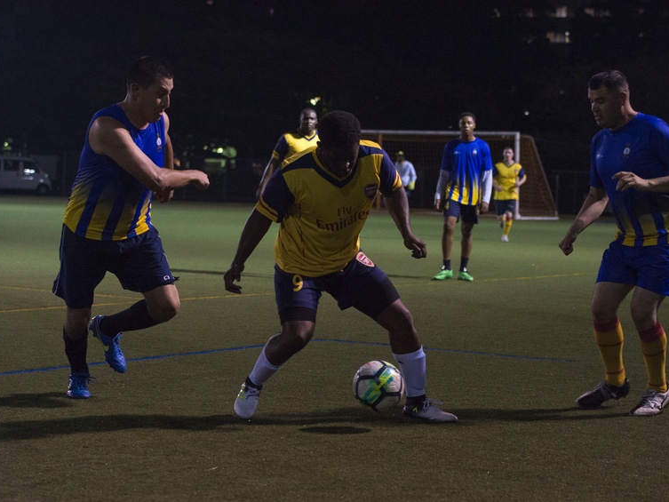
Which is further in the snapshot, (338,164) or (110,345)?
(110,345)

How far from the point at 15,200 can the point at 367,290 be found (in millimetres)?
42574

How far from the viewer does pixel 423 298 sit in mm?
12932

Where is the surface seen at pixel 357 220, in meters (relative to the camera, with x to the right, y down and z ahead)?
(0.13, -0.17, 6.36)

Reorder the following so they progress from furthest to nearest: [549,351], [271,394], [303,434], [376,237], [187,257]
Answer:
[376,237] > [187,257] > [549,351] > [271,394] > [303,434]

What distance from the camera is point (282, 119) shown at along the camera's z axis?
5977 cm

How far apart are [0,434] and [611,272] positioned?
3601mm

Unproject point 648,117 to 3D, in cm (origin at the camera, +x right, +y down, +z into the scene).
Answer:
(187, -79, 668)

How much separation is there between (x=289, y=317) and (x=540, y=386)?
2076mm

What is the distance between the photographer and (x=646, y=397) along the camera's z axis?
6643 millimetres

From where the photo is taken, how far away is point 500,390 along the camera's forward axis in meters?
7.34

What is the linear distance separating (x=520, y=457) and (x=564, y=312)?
6448mm

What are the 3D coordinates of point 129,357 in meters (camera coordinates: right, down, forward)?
(-1.53, 0.79, 8.50)

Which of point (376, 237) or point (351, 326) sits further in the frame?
point (376, 237)

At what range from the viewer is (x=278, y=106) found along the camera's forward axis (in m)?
60.0

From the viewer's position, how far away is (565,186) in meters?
50.3

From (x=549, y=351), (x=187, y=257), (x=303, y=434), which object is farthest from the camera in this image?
(x=187, y=257)

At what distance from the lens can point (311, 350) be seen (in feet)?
29.3

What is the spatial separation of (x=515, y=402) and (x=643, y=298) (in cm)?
101

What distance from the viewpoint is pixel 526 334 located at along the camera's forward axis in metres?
10.0

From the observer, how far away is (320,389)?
287 inches

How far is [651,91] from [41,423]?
49466mm
